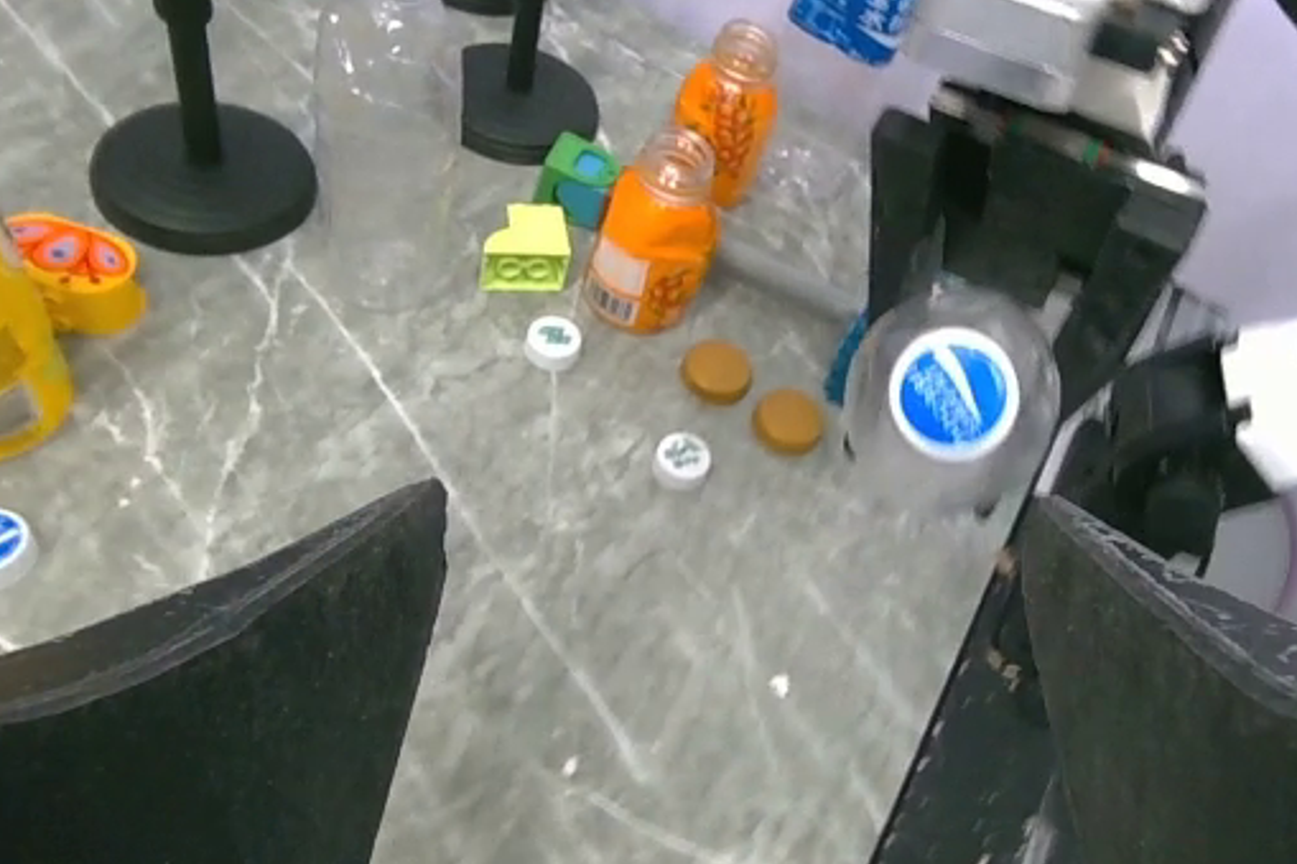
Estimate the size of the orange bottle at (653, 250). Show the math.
True span ≈ 11.8 cm
Edges: (628, 330), (691, 131)
Apparent span = √((691 - 628)² + (330 - 131)²) = 209 px
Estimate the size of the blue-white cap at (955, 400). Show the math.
True span ≈ 3.1 cm
Edges: (955, 327), (955, 462)
Apparent span = 462 - 327 = 135 px
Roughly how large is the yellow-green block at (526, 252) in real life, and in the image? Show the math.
True span ≈ 4.9 cm
Edges: (526, 205), (526, 291)
Apparent span = 291 - 205 = 86 px
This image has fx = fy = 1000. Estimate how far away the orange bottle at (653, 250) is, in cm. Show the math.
Depth = focal length × true span / apparent span = 1000 × 11.8 / 209 = 56.5 cm
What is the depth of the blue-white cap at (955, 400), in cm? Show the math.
Depth = focal length × true span / apparent span = 1000 × 3.1 / 135 = 23.0 cm
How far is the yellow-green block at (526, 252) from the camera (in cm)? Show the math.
Depth = focal length × true span / apparent span = 1000 × 4.9 / 86 = 57.0 cm
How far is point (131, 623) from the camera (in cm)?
9.2
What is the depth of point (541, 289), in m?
0.57
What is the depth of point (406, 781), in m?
0.40
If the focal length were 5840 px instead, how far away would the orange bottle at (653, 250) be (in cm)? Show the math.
Depth = focal length × true span / apparent span = 5840 × 11.8 / 209 = 329.7 cm
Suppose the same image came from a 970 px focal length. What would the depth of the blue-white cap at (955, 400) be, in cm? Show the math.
Depth = focal length × true span / apparent span = 970 × 3.1 / 135 = 22.3 cm
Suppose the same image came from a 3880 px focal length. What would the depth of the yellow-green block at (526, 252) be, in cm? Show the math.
Depth = focal length × true span / apparent span = 3880 × 4.9 / 86 = 221.1 cm
